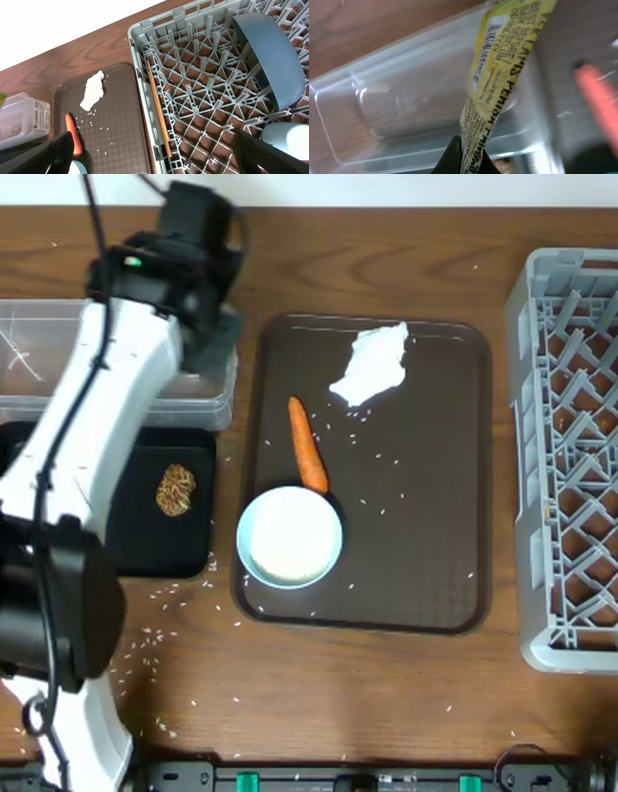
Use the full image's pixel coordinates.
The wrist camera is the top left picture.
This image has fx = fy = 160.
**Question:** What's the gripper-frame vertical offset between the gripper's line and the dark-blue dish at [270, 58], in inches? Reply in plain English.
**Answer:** Go 0.5 in up.

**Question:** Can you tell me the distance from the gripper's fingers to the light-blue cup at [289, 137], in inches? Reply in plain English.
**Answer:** Around 11.8 in to the light-blue cup at [289, 137].

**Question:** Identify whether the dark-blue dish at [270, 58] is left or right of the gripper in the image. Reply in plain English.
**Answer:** My answer: right.

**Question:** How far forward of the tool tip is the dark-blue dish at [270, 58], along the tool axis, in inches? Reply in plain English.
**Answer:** 6.0 in.

